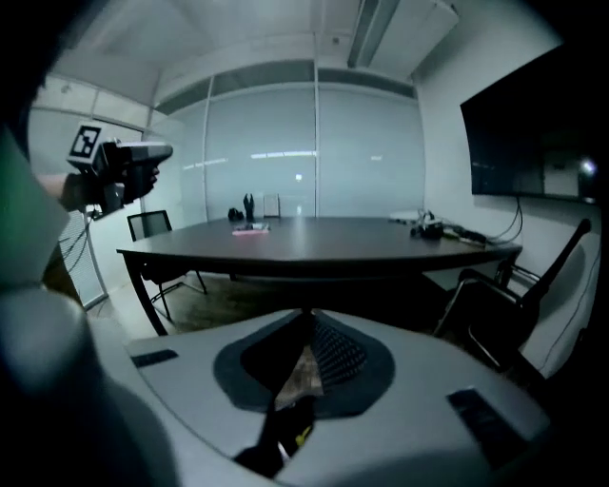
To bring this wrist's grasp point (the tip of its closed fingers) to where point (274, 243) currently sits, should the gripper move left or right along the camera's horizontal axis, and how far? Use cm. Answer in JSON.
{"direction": "left", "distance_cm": 10.6}

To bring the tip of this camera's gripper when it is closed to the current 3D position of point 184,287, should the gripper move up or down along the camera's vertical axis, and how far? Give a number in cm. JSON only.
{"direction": "down", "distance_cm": 55.6}

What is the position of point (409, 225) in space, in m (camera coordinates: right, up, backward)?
(0.789, 0.095, -0.949)

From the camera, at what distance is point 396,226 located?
905 millimetres

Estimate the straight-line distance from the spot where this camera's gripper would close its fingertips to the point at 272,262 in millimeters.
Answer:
278

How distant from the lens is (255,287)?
1555 millimetres

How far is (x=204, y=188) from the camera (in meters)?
1.448

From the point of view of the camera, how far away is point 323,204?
1.483 meters

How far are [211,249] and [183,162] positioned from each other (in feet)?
6.044

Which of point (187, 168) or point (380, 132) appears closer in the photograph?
point (380, 132)

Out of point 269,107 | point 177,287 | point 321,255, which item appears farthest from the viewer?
point 177,287

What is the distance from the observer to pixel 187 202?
1497 mm

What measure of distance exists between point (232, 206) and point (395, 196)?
183.9 centimetres

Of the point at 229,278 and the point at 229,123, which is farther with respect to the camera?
the point at 229,278

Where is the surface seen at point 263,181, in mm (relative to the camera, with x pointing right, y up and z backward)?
(-451, 610, -1437)

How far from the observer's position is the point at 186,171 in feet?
4.599

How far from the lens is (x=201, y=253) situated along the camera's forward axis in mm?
406

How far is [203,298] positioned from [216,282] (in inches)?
12.83

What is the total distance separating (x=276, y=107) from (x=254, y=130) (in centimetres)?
36.0

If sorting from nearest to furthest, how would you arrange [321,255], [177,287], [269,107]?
[321,255] < [269,107] < [177,287]

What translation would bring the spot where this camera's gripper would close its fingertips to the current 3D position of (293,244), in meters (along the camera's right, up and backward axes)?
(-0.036, 0.030, -0.400)

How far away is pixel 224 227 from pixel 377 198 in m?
1.485

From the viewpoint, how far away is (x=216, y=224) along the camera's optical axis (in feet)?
3.366

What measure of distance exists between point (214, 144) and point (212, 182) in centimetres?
45.5

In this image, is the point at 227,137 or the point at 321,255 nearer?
the point at 321,255

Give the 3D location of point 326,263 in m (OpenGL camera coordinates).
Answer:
(0.056, -0.067, -0.370)

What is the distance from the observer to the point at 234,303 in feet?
4.120
